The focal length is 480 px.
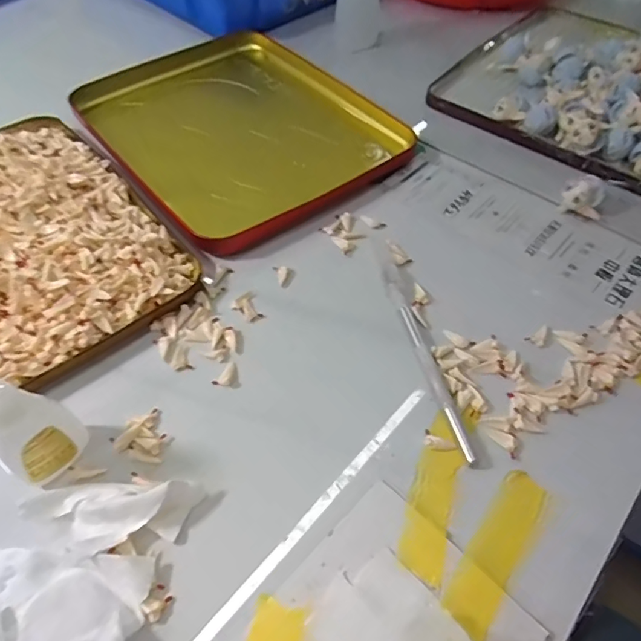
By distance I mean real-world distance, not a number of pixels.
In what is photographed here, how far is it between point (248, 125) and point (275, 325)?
211 mm

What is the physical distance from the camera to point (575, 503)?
0.756 ft

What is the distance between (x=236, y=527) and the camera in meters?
0.224

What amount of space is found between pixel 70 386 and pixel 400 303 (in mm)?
189

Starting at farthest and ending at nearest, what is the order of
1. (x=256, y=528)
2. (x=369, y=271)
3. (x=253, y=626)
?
(x=369, y=271) > (x=256, y=528) > (x=253, y=626)

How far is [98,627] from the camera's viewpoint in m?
0.189

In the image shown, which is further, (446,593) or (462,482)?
(462,482)

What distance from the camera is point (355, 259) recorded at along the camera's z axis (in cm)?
31.8

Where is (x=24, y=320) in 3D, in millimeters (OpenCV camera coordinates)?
(-165, 0, 269)

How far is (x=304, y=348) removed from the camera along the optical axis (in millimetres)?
279

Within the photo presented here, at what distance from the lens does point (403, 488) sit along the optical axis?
23.0 centimetres

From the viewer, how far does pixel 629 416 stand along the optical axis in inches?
10.07

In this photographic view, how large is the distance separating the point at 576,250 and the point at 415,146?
0.483 feet

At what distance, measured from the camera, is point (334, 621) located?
0.639ft

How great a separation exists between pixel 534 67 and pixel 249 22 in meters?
0.285

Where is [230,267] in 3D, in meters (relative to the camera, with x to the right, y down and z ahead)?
(-0.059, -0.035, 0.316)

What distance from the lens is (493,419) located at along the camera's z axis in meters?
0.250

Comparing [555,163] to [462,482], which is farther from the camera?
[555,163]

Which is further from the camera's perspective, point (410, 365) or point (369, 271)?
point (369, 271)

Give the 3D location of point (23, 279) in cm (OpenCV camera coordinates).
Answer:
(-16.9, -2.4, 27.6)

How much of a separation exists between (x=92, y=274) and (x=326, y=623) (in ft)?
0.725

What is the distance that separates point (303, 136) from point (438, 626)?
349mm

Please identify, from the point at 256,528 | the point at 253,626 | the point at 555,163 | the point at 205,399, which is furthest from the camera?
the point at 555,163
